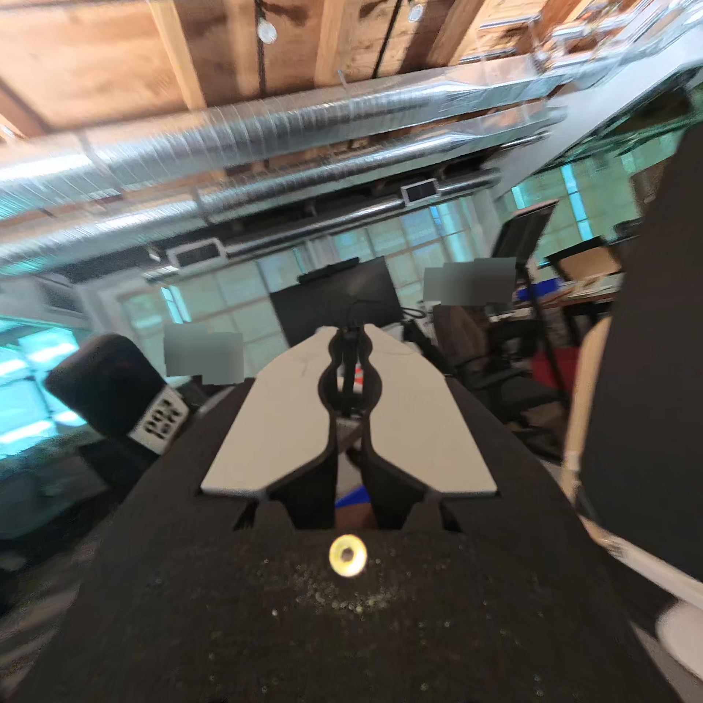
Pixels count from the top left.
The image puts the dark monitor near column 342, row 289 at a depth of 4.0 meters.
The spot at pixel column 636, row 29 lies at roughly 3.1 meters from the camera.
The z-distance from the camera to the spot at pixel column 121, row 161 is 2.2 meters.
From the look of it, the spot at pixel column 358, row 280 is 4.1 meters from the camera.
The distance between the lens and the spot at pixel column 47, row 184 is 2.1 meters.
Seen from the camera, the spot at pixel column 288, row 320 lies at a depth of 3.9 meters.
